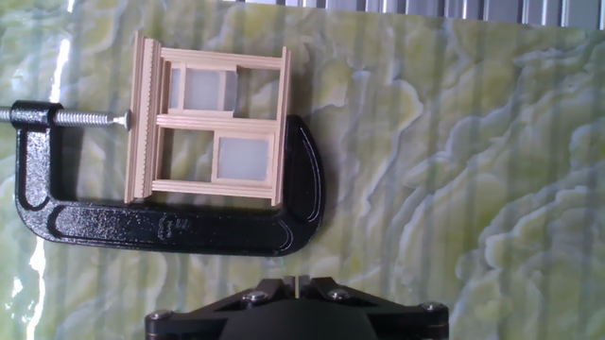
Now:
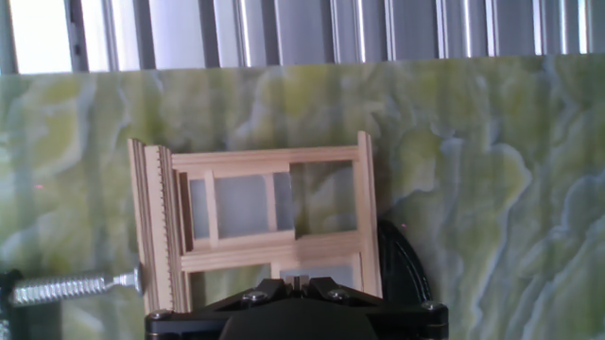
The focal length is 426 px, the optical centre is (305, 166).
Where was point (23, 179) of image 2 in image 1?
[75, 53]
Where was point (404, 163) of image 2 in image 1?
[323, 83]
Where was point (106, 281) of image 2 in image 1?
[108, 119]
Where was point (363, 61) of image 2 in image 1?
[304, 6]
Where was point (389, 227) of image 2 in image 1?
[297, 118]
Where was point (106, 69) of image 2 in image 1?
out of view
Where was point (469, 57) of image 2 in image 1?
[384, 12]
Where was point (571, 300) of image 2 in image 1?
[448, 213]
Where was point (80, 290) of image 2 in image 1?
[93, 122]
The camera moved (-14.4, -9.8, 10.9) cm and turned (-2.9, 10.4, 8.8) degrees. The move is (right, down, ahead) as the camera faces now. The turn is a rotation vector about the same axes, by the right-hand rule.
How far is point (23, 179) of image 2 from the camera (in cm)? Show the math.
Match in image 1: (75, 53)
Lens distortion: small
Corrected for the turn = (75, 53) rotated by (2.9, -10.4, -8.8) degrees = (-61, 62)
Disparity in y = 62 - 179 = -117 px
Pixels from centre = 62 - 166 = -104 px
Depth = (focal length · move down - pixels from centre · move ahead) / disparity = (426 · (-9.8) - (-104) · 10.9) / (-117) = (-4174.8 - (-1133.6)) / (-117) = -3041.2 / (-117) = 26.0 cm
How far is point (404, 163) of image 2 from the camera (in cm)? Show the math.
Match in image 1: (323, 83)
Lens distortion: small
Corrected for the turn = (323, 83) rotated by (2.9, -10.4, -8.8) degrees = (230, 63)
Disparity in x = 230 - 404 = -174 px
Pixels from centre = 230 - 305 = -75 px
Depth = (focal length · move right - pixels from centre · move ahead) / disparity = (426 · (-14.4) - (-75) · 10.9) / (-174) = (-6134.4 - (-817.5)) / (-174) = -5316.9 / (-174) = 30.6 cm
